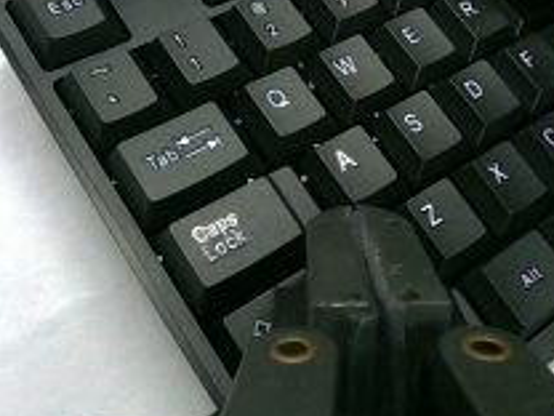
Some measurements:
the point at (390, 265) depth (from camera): 79 millimetres.
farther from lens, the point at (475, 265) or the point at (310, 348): The point at (475, 265).
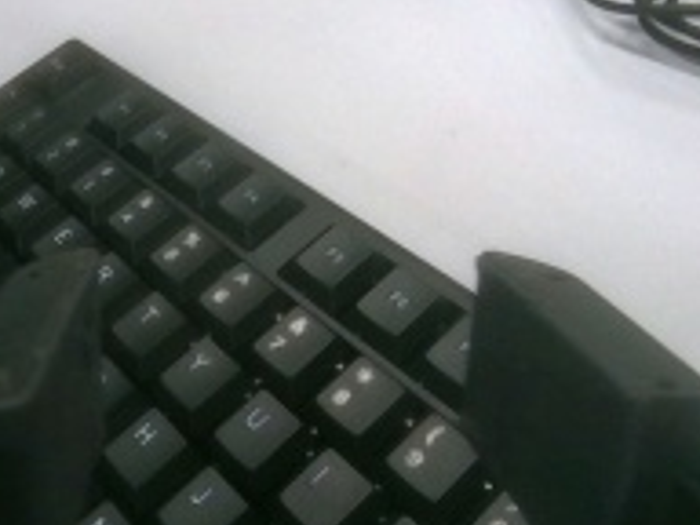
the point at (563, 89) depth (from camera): 245 millimetres.
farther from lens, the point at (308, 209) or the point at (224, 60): The point at (224, 60).
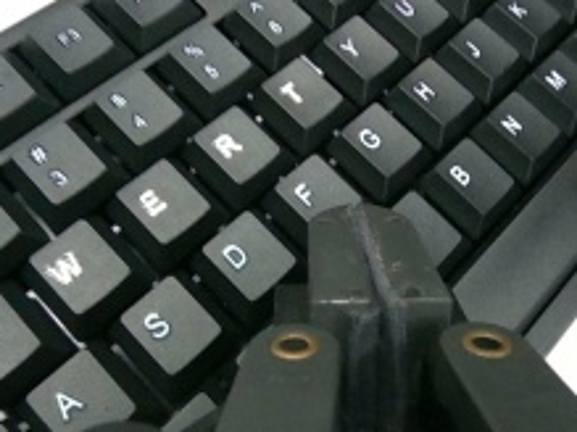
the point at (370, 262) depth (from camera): 82 millimetres.
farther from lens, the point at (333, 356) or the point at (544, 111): The point at (544, 111).
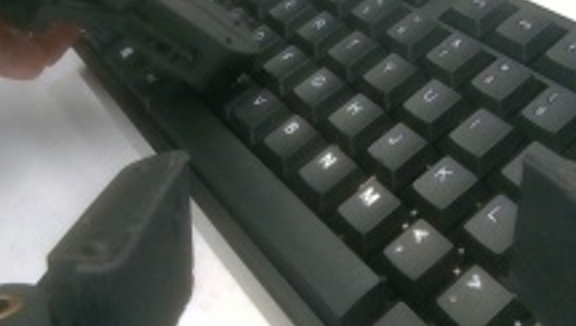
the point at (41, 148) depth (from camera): 243 millimetres.
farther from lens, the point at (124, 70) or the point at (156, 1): The point at (124, 70).
